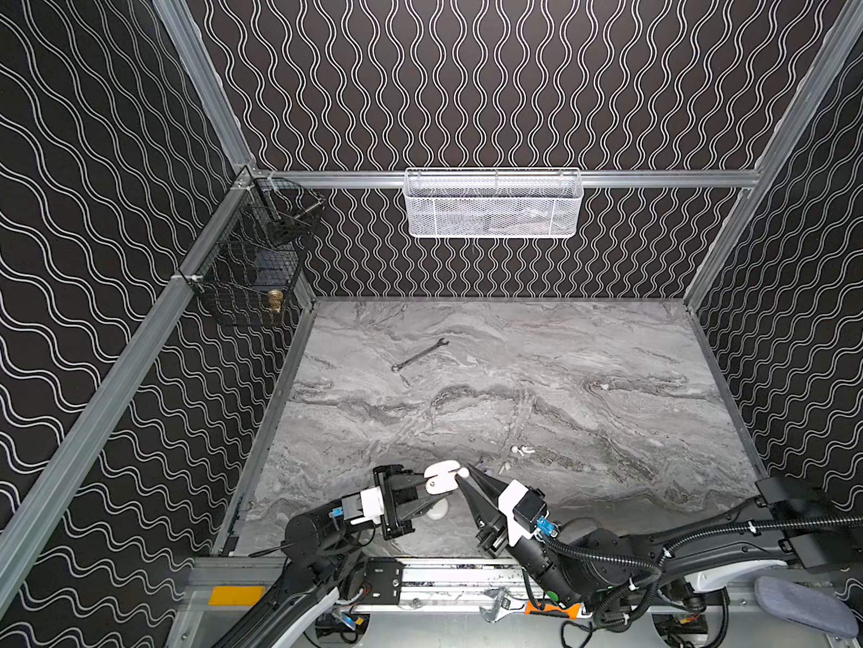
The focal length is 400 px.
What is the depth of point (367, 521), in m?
0.526
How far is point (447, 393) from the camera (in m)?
1.024
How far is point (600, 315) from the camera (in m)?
1.200
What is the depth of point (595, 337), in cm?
113.8
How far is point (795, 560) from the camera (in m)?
0.419
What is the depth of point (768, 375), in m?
0.926
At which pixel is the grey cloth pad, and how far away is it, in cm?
(809, 606), 71.4 cm
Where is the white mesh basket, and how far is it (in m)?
(463, 201), 0.611 m
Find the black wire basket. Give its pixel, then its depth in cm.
(254, 267), 92.7 cm
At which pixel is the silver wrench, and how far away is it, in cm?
(394, 368), 107.0 cm
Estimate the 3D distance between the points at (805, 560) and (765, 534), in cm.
3.7
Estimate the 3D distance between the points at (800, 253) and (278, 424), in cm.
123.3
